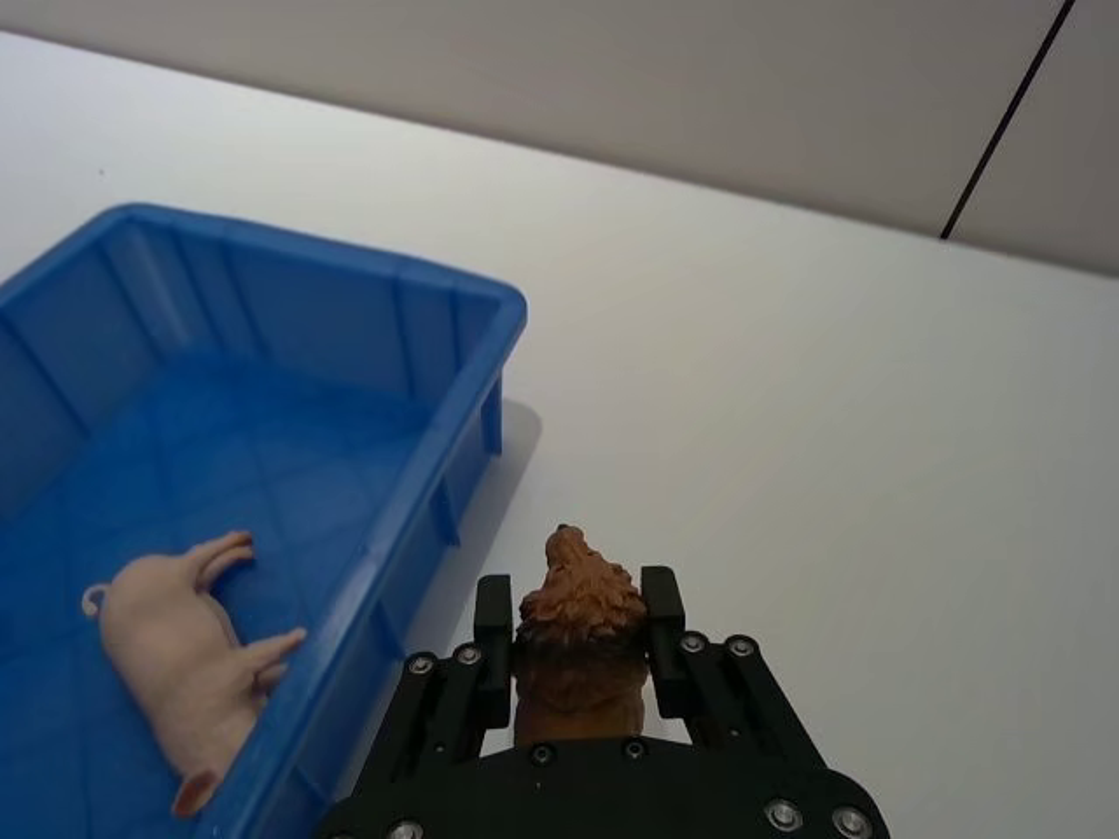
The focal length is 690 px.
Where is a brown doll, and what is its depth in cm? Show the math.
Position in the image: (581, 668)
Edge pixels: (518, 635), (640, 635)
Apparent size = 640 - 518 = 122 px
True size ≈ 2.8 cm
Distance from the camera = focal length × true size / apparent size = 690 × 2.8 / 122 = 15.8 cm
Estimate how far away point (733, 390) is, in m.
0.326
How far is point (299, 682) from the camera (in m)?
0.158
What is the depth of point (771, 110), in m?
0.410
